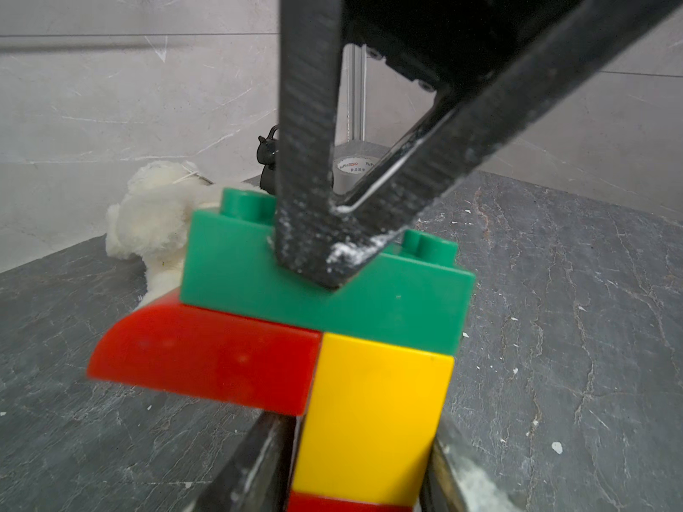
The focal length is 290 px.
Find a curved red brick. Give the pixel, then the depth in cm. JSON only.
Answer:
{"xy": [210, 354], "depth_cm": 6.6}

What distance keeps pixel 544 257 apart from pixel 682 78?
0.352 meters

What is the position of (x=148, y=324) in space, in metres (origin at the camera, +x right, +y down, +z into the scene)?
(-0.042, 0.014, 0.065)

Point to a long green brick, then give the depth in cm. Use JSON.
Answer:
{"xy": [325, 306], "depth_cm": 6.6}

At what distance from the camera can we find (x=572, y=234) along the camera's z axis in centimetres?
40.3

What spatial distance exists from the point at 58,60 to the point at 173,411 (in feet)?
1.390

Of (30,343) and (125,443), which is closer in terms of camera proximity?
(125,443)

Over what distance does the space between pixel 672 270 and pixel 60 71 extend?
79.6 cm

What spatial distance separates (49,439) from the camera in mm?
218

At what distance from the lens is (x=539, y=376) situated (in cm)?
24.1

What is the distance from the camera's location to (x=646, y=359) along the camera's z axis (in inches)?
9.80

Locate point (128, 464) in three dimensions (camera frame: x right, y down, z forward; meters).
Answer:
(-0.143, 0.131, 0.205)

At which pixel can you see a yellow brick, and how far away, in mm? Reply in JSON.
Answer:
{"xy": [374, 416], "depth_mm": 70}

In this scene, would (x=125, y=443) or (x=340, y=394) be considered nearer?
(x=340, y=394)

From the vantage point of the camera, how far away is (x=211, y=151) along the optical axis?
21.22 inches

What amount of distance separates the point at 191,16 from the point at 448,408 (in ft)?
1.967

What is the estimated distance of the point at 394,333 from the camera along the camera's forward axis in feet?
0.221

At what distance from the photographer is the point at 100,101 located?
402mm

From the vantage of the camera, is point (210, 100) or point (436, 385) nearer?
point (436, 385)

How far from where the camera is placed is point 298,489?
71mm
